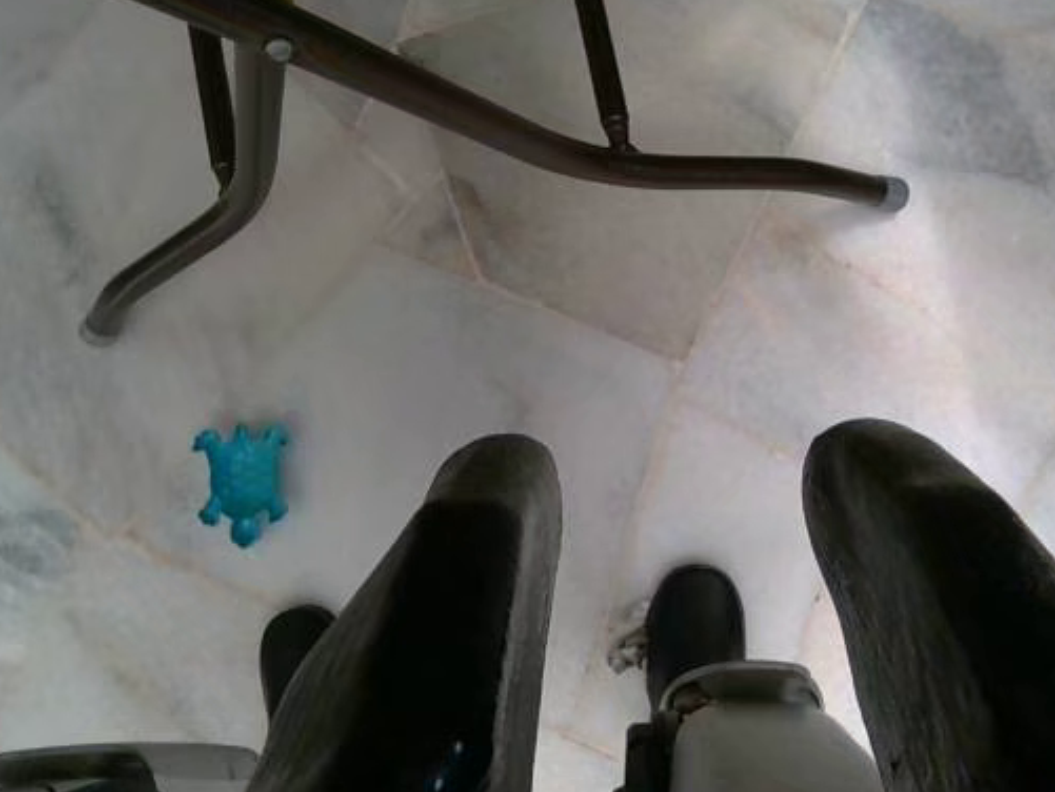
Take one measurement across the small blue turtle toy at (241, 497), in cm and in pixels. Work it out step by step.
Actual span ≈ 9.2 cm
Edges: (241, 426), (241, 546)
Span in the image = 546 − 426 = 120 px
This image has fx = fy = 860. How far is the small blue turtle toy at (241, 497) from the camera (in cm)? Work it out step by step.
Distance from the camera = focal length × actual span ÷ span in the image = 860 × 9.2 ÷ 120 = 65.9 cm
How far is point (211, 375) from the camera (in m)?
0.67
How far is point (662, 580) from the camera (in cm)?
64.2
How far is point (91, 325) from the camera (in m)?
0.66
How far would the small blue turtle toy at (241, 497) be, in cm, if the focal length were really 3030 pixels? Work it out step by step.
Distance from the camera = focal length × actual span ÷ span in the image = 3030 × 9.2 ÷ 120 = 232.3 cm
